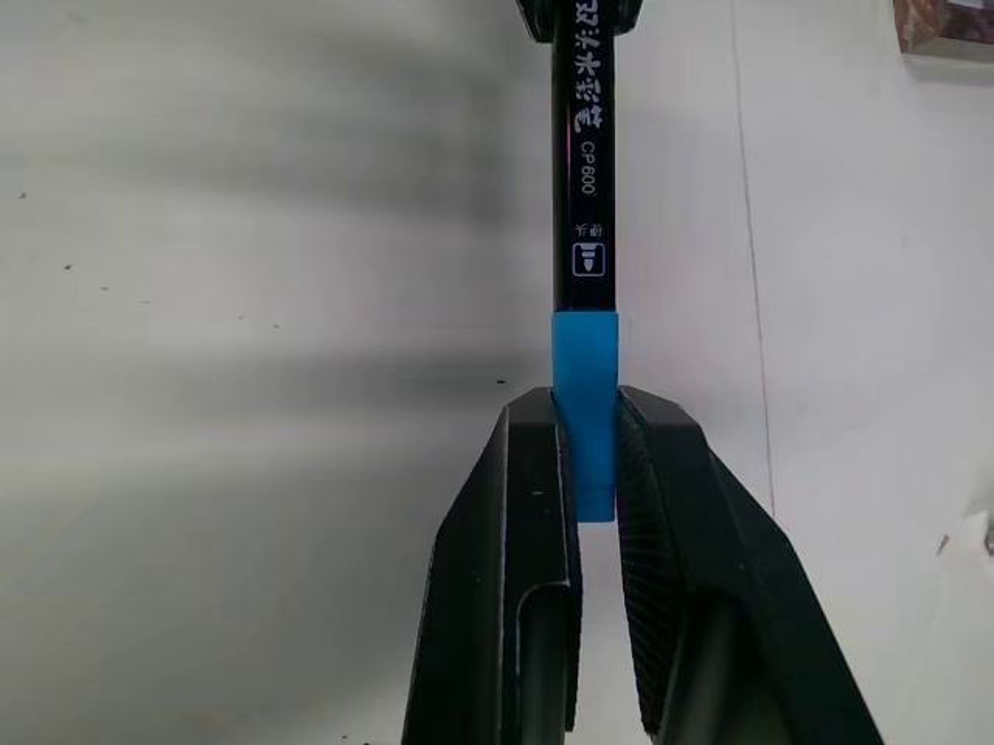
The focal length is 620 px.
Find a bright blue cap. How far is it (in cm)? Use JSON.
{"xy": [586, 374], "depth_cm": 9.7}
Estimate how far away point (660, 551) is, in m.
0.066
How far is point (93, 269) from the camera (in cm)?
11.9
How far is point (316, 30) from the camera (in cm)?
14.9
